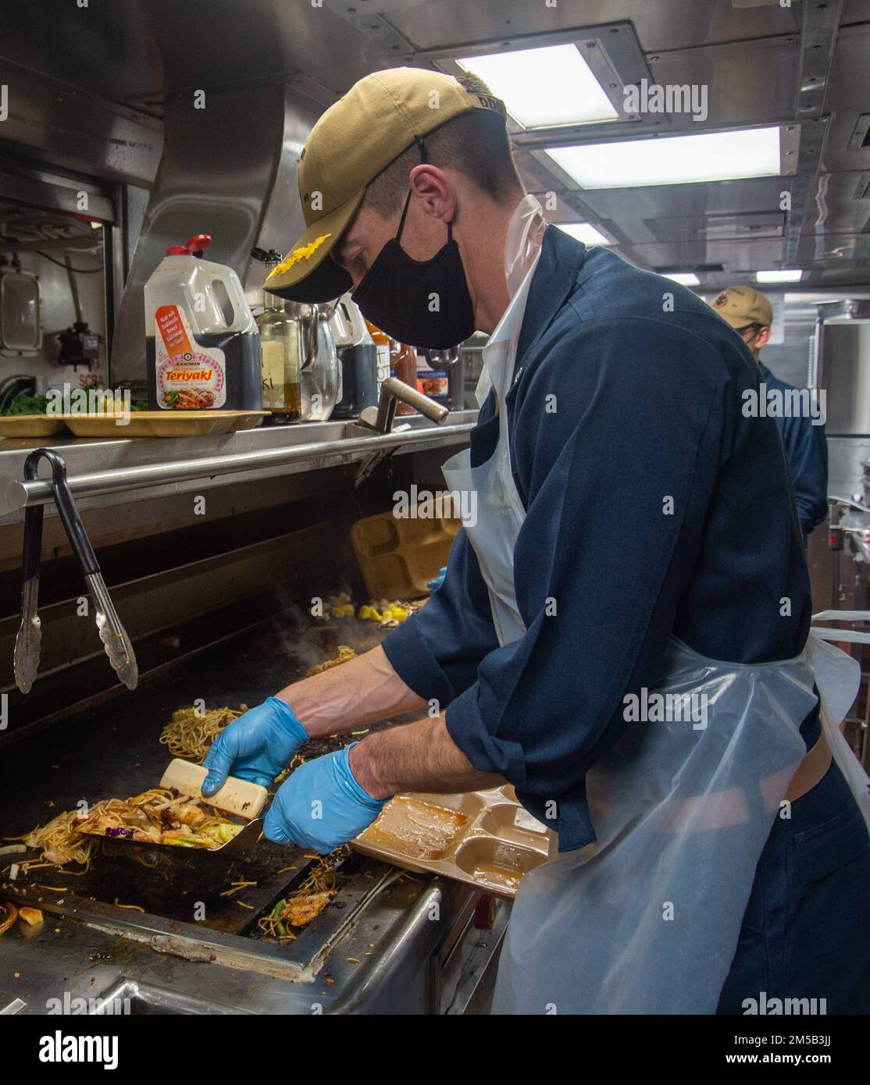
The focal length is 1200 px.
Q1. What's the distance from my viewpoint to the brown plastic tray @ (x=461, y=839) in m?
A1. 1.39

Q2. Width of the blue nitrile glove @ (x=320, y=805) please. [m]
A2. 0.11

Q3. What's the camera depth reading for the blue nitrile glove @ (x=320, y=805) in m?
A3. 1.20

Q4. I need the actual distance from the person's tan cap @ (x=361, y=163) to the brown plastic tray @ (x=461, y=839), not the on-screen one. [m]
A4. 0.75

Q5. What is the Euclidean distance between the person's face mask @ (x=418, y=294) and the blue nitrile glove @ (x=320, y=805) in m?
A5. 0.52

